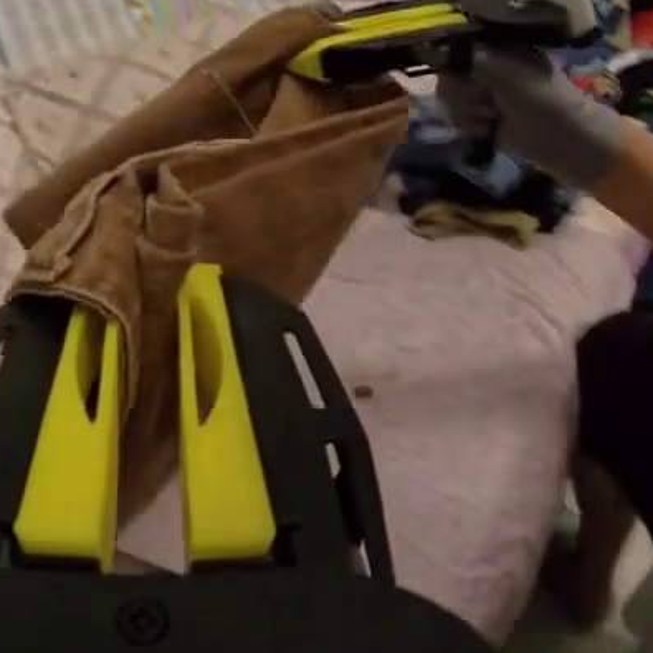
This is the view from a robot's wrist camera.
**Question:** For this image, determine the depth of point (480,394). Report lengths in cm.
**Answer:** Close to 89.9 centimeters.

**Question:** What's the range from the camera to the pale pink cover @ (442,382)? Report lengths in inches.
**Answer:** Roughly 37.2 inches.

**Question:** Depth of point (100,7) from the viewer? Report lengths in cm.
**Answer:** The depth is 151.9 centimeters.

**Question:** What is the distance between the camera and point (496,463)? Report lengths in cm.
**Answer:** Around 76.3 centimeters.

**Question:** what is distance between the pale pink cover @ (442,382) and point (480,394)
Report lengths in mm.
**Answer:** That's roughly 81 millimeters.

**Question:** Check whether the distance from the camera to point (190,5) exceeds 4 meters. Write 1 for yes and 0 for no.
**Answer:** 0

